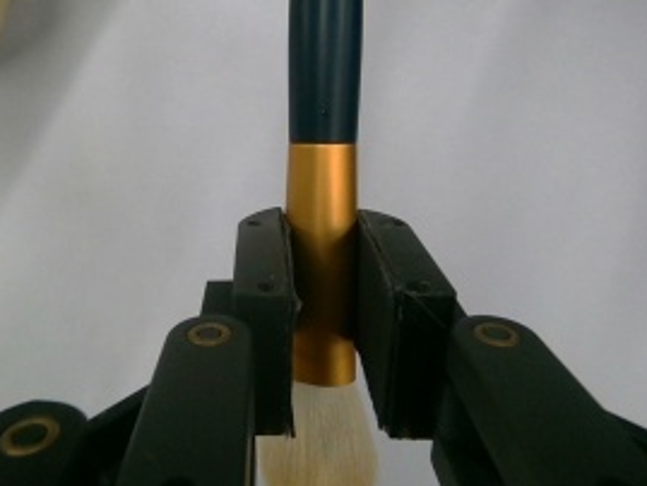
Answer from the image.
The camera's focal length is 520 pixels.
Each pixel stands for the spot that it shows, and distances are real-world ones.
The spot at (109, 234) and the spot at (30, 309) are 3.5 cm apart.
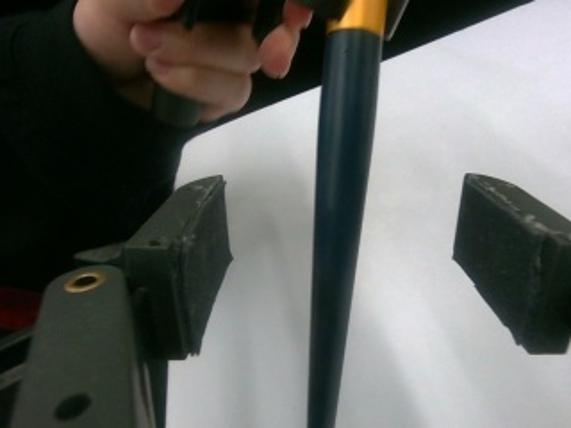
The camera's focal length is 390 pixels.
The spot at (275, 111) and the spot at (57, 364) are 41.7 cm apart.
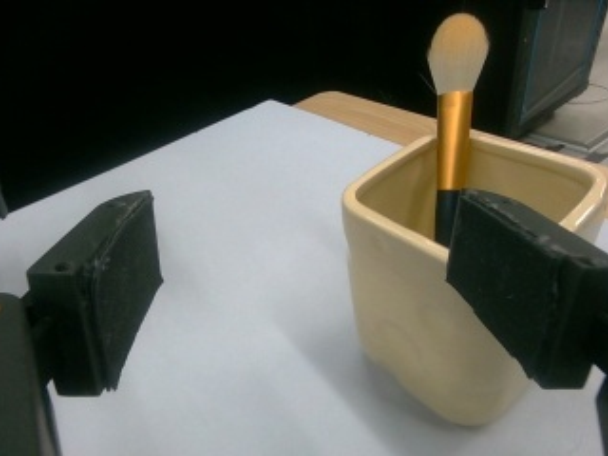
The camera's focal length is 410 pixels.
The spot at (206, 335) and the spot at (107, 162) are 52.3 cm apart.
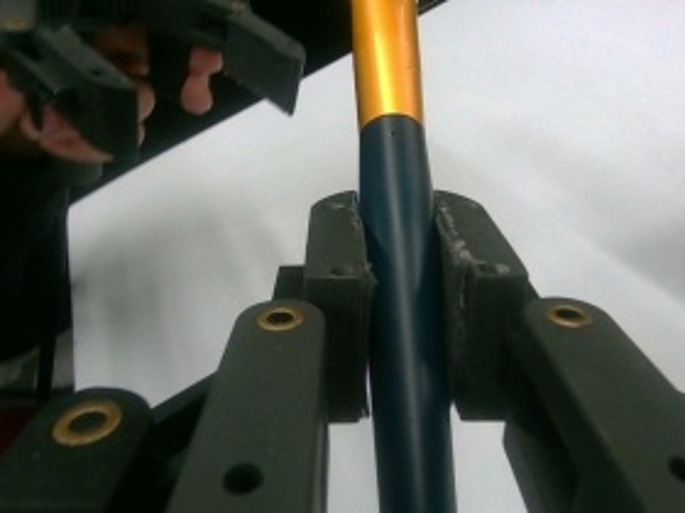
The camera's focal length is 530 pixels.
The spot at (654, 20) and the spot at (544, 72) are 8.8 cm apart.
